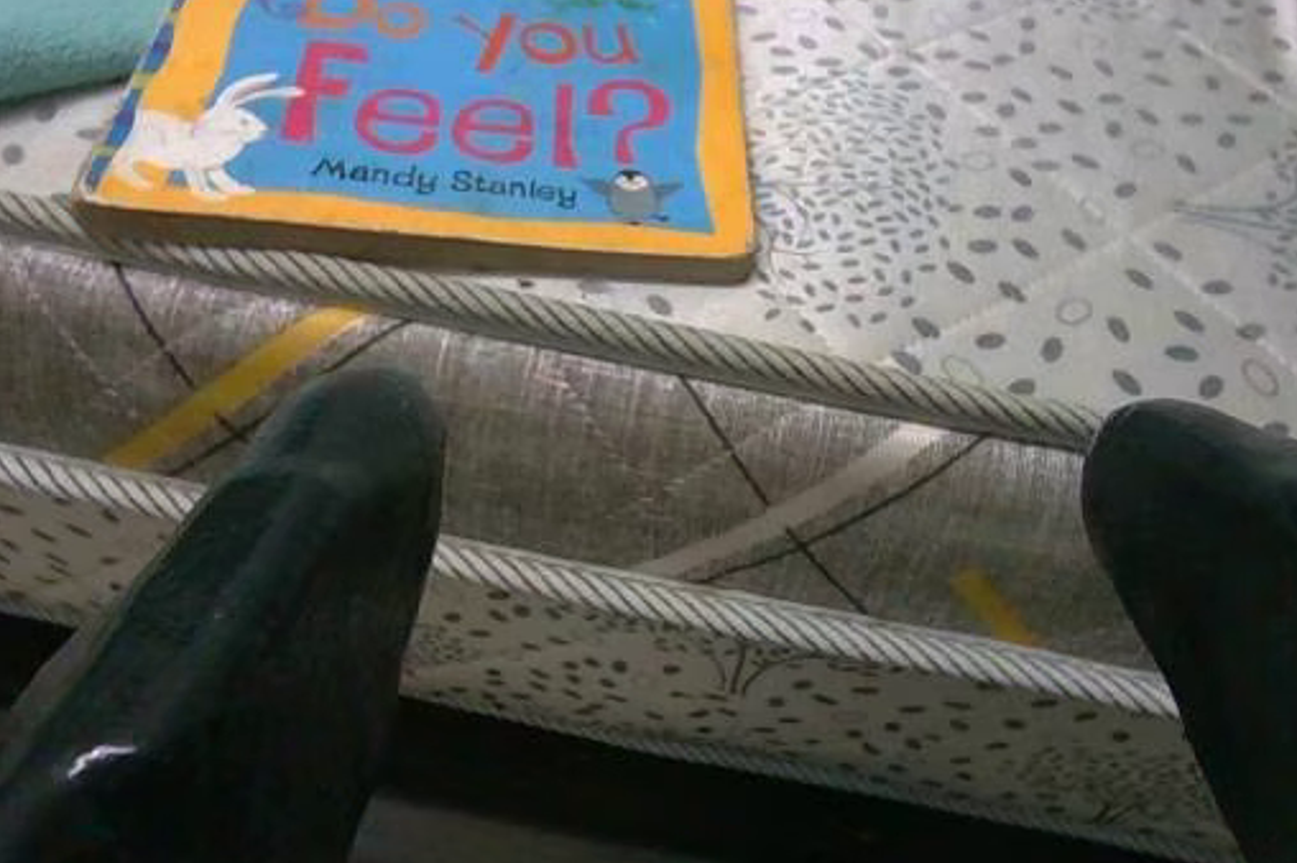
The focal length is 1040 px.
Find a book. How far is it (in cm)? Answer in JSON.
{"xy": [412, 57], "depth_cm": 31.2}
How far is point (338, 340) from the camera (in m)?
0.268
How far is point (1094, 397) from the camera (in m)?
0.269
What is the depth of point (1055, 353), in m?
0.277
